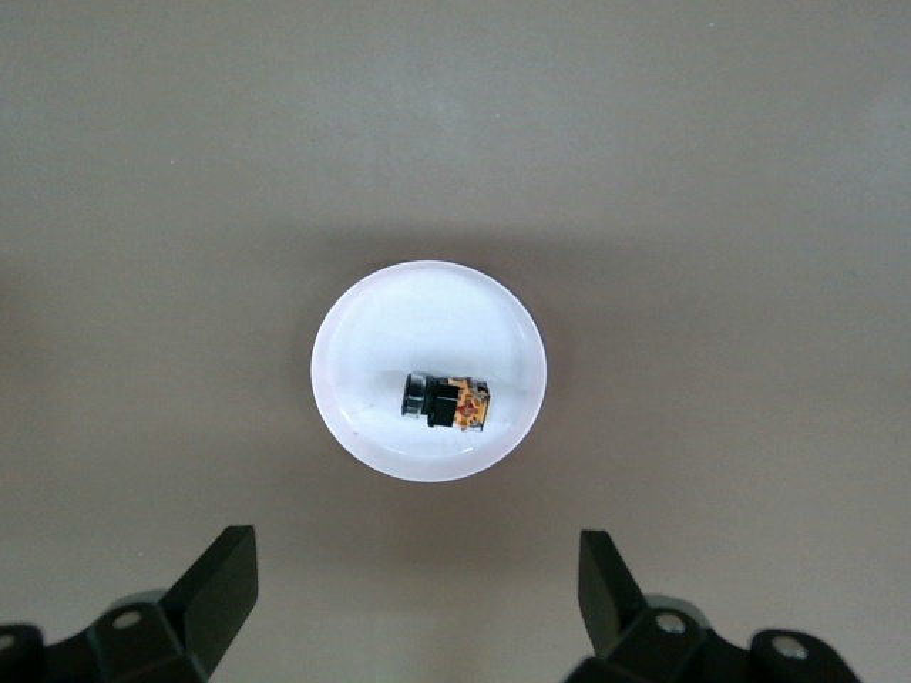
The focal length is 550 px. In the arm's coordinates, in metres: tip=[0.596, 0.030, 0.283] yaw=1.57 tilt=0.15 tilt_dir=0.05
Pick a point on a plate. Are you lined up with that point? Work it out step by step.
Plate: pixel (441, 319)
Going straight down, the gripper lands at: (438, 324)
Gap right in the image ≈ 0.003 m
Gap up in the image ≈ 0.005 m
Image right, in the arm's axes = (cos(yaw), sin(yaw)) = (cos(1.57), sin(1.57)) = (0.001, 1.000)
Image up, in the arm's axes = (-sin(yaw), cos(yaw)) = (-1.000, 0.001)
Move = gap right * image right + gap up * image up = 0.003 * (0.001, 1.000) + 0.005 * (-1.000, 0.001) = (-0.005, 0.003) m
New position = tip + move = (0.596, 0.030) + (-0.005, 0.003) = (0.591, 0.033) m
Distance to move = sqrt((-0.005)^2 + 0.003^2) = 0.006 m
Lined up (within 0.02 m)? 0.006 < 0.02, so yes
